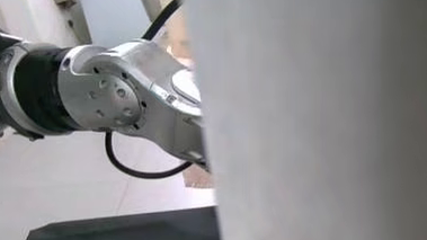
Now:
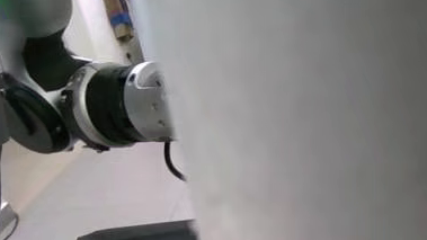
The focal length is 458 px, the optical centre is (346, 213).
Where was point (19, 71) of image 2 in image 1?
out of view
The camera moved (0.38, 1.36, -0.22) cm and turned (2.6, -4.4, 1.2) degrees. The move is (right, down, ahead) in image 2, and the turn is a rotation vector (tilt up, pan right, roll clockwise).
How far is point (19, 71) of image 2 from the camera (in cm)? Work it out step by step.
Same point in image 1: out of view, so can't triangulate
Estimated depth ≈ 35.9 cm
